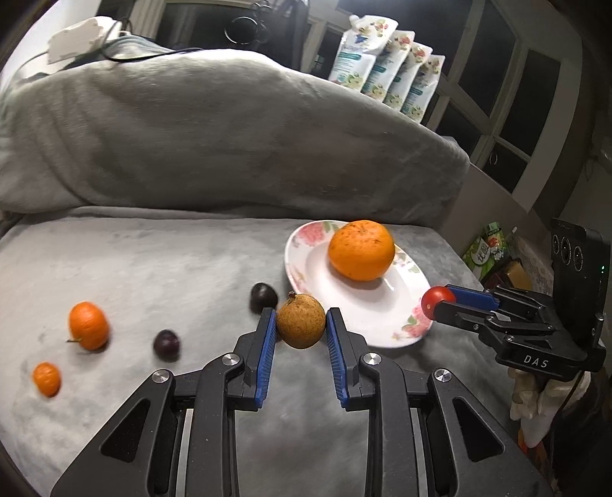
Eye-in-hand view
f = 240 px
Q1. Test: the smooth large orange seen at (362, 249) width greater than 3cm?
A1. Yes.

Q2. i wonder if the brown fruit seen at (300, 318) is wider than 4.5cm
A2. No.

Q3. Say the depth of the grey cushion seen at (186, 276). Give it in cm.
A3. About 20cm.

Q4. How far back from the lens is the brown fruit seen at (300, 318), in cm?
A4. About 11cm.

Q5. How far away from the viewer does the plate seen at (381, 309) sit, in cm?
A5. About 24cm.

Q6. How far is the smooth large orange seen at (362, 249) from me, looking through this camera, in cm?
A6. About 23cm.

